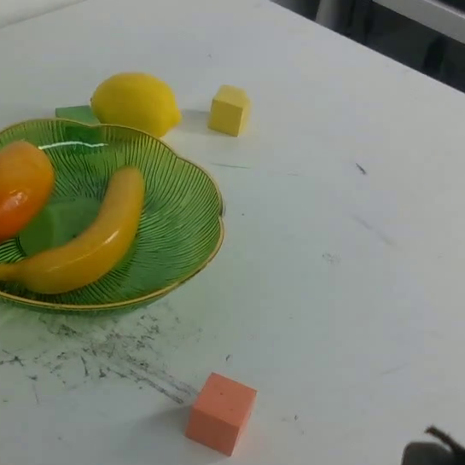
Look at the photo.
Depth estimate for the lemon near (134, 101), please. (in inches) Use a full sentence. The distance from the camera to the lemon near (134, 101) is 30.0in.
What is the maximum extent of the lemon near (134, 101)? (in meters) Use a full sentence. The real-world length of the lemon near (134, 101) comes to approximately 0.088m.
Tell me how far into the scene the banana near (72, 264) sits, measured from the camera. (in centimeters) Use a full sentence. The distance from the camera to the banana near (72, 264) is 60.1cm.
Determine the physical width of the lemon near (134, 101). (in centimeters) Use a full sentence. A grasp on the lemon near (134, 101) requires a jaw opening of about 5.5cm.
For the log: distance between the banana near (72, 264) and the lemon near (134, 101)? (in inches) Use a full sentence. From the banana near (72, 264) to the lemon near (134, 101) it is 9.3in.
